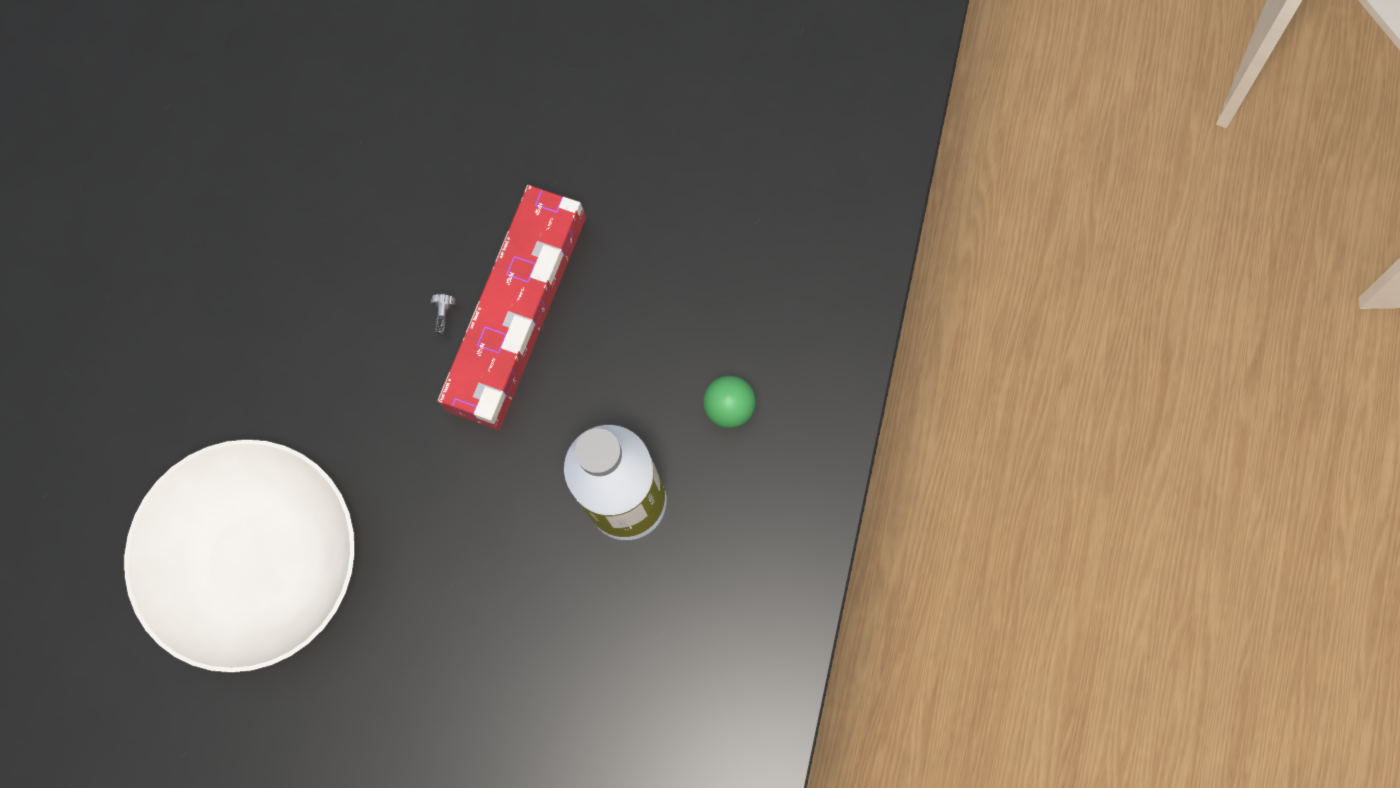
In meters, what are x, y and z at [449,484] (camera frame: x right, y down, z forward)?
(-0.193, 0.070, 1.344)

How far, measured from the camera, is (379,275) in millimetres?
1389

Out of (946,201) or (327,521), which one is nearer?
(327,521)

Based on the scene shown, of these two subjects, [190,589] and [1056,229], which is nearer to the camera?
[190,589]

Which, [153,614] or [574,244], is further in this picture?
[574,244]

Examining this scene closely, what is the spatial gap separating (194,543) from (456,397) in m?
0.233

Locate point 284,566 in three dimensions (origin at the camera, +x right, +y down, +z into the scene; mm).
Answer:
(-318, 132, 1333)

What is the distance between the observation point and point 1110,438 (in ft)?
6.818

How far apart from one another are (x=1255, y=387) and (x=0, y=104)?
1417 mm

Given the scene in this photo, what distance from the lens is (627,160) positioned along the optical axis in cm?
139.9

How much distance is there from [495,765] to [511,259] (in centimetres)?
38.3

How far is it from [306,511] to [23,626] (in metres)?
0.236

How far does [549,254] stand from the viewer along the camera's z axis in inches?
52.95

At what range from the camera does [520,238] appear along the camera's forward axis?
1.350 meters

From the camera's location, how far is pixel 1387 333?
2087 millimetres

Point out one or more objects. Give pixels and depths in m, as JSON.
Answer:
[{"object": "bottle", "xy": [615, 482], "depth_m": 1.177}, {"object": "box", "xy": [512, 307], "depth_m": 1.337}]

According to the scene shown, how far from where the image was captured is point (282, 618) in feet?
4.334

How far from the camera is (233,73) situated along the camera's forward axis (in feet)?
4.724
